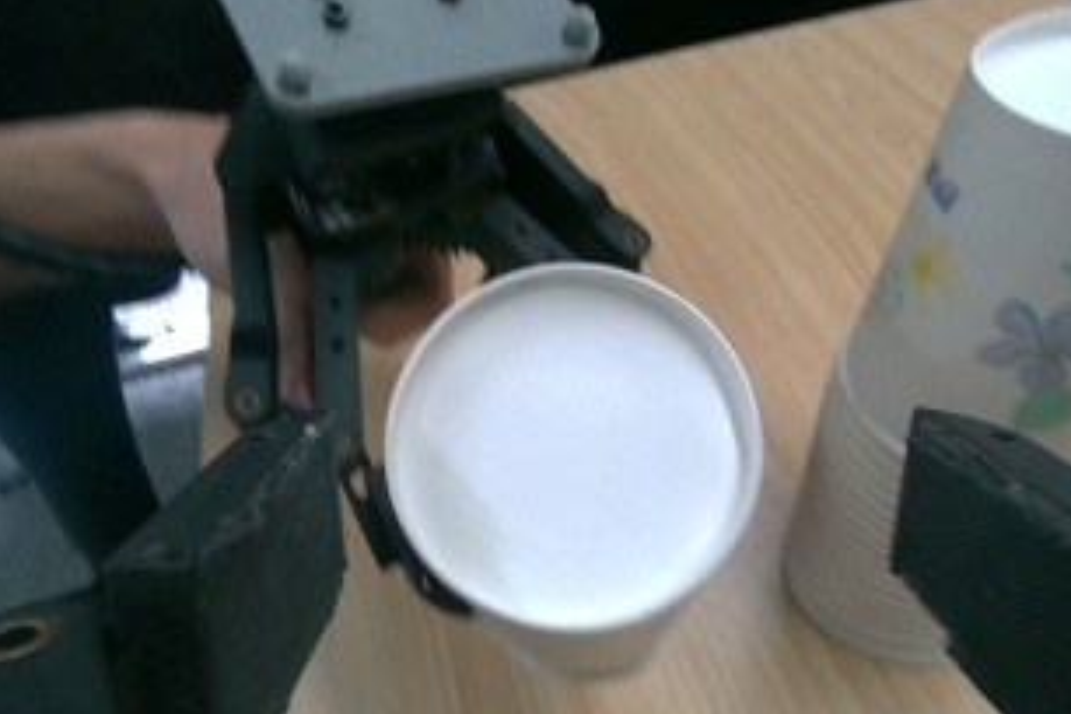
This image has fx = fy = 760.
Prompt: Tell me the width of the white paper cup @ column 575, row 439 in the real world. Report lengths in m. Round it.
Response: 0.06 m

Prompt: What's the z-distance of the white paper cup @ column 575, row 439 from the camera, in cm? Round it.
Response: Its depth is about 12 cm.

